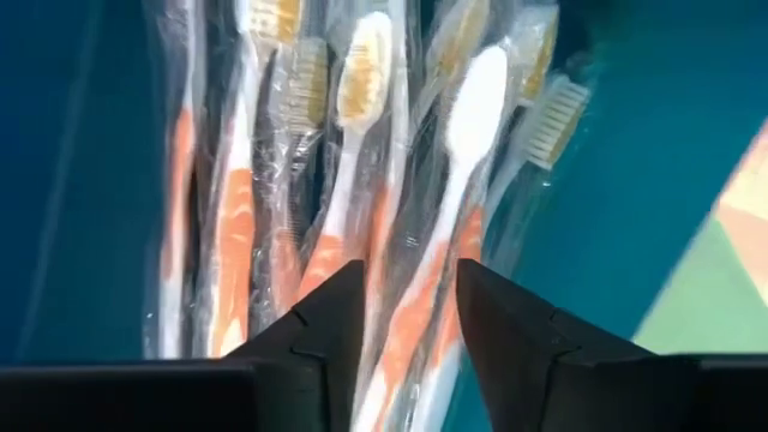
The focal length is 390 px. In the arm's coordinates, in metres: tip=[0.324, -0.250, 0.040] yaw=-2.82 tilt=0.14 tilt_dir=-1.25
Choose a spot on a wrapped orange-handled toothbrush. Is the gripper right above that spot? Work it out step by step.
Wrapped orange-handled toothbrush: at (447, 216)
Spot straight below the gripper: (416, 262)
Offset right in the picture ≈ 0.009 m
Offset up in the picture ≈ 0.015 m
Picture right, in the arm's axes = (cos(yaw), sin(yaw)) = (cos(-2.82), sin(-2.82)) = (-0.949, -0.316)
Picture up, in the arm's axes = (-sin(yaw), cos(yaw)) = (0.316, -0.949)
Move = offset right × picture right + offset up × picture up = 0.009 × (-0.949, -0.316) + 0.015 × (0.316, -0.949) = (-0.004, -0.017) m
New position = tip + move = (0.324, -0.250) + (-0.004, -0.017) = (0.320, -0.267) m
Distance to move = √((-0.004)² + (-0.017)²) = 0.017 m
Lined up (within 0.02 m)? 0.017 < 0.02, so yes
